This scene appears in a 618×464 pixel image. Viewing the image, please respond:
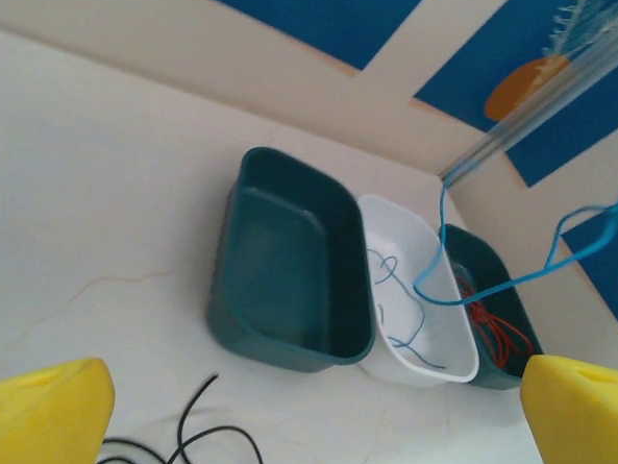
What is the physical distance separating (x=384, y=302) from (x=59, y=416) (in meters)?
0.49

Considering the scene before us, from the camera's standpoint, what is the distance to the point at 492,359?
0.61 meters

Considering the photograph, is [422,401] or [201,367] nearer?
[201,367]

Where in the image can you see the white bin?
(450,368)

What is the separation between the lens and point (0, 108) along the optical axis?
37.4cm

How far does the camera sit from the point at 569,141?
767 mm

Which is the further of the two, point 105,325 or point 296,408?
point 296,408

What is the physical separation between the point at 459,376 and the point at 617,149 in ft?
1.81

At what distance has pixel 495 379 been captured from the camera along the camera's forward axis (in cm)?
51.2

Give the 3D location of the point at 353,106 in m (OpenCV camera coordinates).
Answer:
(0.075, -0.208, 0.679)

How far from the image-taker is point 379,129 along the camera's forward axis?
746 millimetres

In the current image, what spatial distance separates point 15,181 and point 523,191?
2.738 ft

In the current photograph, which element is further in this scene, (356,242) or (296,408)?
(356,242)

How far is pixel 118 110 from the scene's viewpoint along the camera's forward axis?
18.08 inches

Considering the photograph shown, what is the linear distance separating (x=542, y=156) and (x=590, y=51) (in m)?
0.20

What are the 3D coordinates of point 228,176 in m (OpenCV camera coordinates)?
(-0.099, -0.068, 0.506)

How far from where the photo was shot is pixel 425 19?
0.57 metres

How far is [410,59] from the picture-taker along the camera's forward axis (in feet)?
2.05
